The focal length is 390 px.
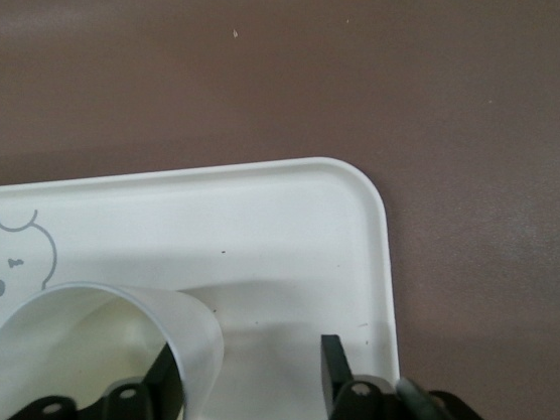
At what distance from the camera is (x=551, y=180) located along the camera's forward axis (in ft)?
0.645

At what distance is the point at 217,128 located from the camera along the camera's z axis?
22.2 centimetres

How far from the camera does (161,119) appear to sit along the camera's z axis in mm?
227

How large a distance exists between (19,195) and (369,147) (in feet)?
0.670

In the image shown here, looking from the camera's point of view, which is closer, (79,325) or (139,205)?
(79,325)

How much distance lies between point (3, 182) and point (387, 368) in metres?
0.245

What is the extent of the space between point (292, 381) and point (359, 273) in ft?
0.211

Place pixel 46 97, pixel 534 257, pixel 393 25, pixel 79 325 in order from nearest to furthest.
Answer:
pixel 79 325
pixel 534 257
pixel 393 25
pixel 46 97

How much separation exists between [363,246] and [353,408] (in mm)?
105

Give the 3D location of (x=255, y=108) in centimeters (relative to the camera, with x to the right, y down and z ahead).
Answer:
(-1.4, -5.8, 22.1)

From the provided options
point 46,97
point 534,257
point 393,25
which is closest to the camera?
point 534,257

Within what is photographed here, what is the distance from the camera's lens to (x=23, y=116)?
239 millimetres

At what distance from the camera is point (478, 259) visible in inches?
7.73

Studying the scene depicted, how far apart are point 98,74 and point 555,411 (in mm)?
305

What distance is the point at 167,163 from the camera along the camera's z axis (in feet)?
0.732

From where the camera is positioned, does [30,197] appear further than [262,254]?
Yes

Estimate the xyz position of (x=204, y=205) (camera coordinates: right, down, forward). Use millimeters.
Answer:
(-41, -2, 214)

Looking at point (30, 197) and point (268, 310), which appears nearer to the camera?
point (268, 310)

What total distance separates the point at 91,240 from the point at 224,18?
151mm

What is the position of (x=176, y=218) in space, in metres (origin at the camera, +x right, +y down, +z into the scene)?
(-0.057, 0.005, 0.216)

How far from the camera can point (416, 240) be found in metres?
0.201

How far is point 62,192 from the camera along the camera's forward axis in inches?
8.85

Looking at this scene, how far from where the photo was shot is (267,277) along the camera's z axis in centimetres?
20.6
